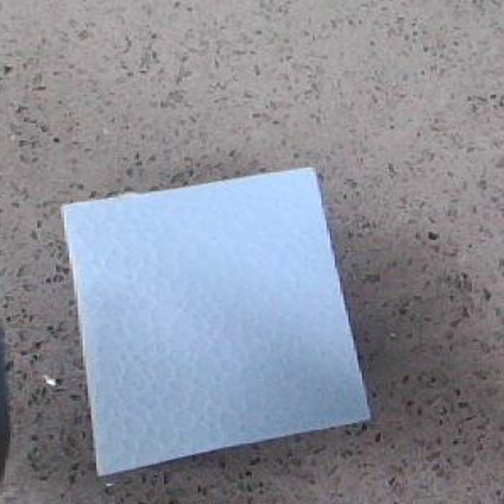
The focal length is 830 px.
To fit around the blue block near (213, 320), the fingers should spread 5.9 centimeters.
